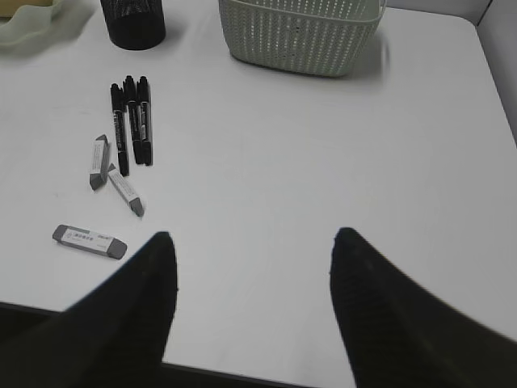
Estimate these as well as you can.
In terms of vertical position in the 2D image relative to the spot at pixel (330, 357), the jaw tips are further up.
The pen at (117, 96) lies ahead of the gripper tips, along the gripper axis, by 14.3 inches.
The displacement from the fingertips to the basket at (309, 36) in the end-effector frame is 2.7 inches right, 1.3 inches up and 15.4 inches forward.
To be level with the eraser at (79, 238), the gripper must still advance 7.9 inches.
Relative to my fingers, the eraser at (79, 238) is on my left.
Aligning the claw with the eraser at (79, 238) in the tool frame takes 6.0 inches left and 4.7 inches down.
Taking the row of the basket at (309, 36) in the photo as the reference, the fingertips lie below it.
